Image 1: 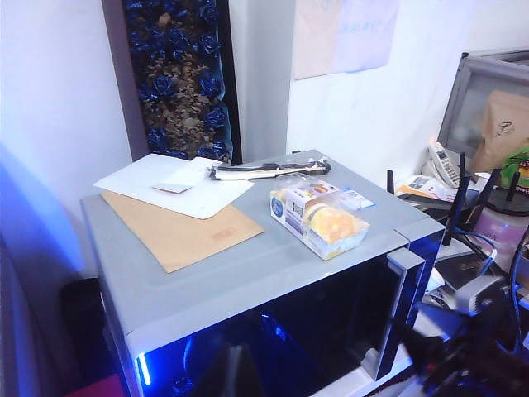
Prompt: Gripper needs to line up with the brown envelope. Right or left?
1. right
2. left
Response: 2

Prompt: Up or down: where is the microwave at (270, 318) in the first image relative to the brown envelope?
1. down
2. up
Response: 1

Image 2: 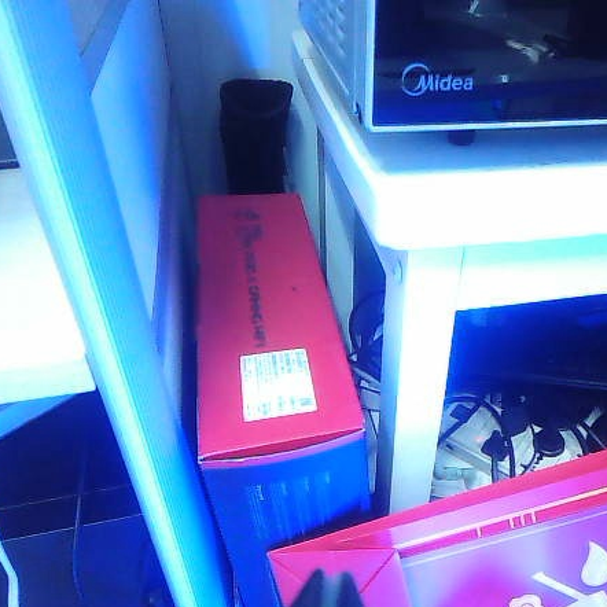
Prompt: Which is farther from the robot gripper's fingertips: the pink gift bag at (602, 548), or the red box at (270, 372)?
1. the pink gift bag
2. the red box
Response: 1

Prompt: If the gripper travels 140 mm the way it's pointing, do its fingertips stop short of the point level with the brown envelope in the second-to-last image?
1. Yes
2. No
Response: 1

